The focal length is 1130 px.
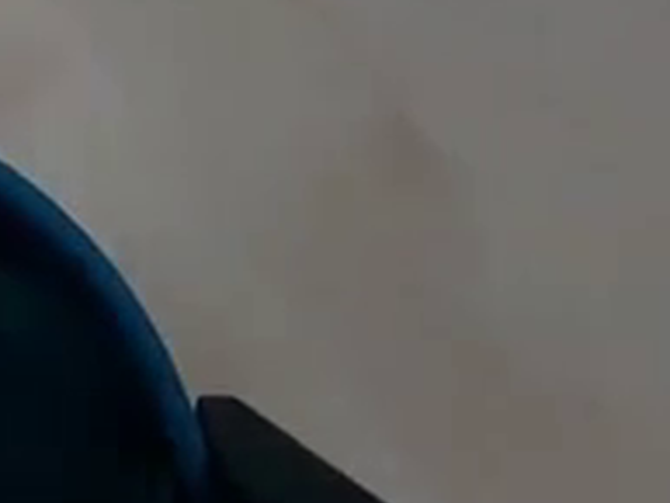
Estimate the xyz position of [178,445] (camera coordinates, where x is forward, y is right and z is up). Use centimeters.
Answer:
(8.9, -1.2, -1.5)

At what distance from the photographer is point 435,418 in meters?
0.238

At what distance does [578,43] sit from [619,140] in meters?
0.022

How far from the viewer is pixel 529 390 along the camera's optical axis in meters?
0.241

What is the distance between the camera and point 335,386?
0.236 m

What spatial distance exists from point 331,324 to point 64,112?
0.232 feet

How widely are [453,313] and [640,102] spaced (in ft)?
0.189

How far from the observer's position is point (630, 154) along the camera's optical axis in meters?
0.248

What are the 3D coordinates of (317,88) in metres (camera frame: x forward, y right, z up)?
(0.241, -0.005, 0.034)

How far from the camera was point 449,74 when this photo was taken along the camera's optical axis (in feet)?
0.803

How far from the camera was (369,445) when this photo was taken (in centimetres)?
23.6

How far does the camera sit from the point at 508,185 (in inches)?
9.62

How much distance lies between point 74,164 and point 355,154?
2.29 inches

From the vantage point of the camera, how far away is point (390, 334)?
238mm

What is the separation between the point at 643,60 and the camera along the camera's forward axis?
0.251m

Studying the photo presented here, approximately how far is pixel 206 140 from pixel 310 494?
161 mm

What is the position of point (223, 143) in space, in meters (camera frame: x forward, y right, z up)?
(0.237, -0.024, 0.022)
